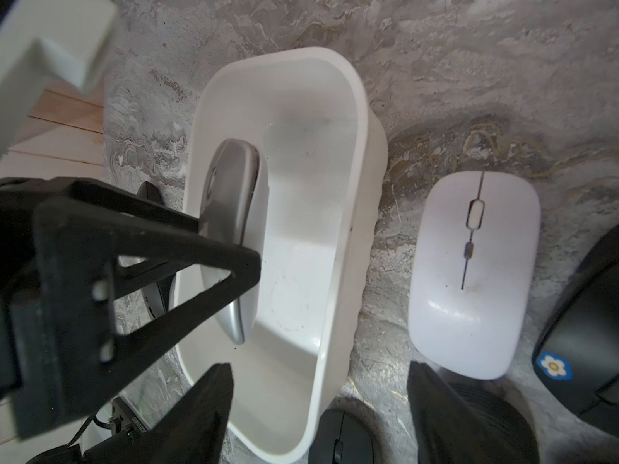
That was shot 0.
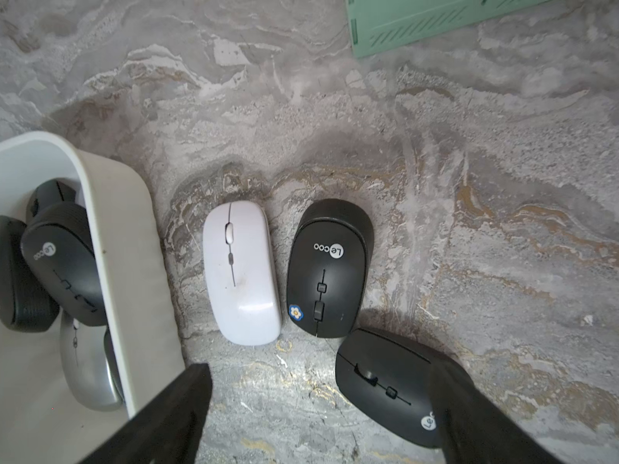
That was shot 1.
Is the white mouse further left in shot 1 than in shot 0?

Yes

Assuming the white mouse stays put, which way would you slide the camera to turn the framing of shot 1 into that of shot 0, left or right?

Left

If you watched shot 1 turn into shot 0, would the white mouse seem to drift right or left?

Right

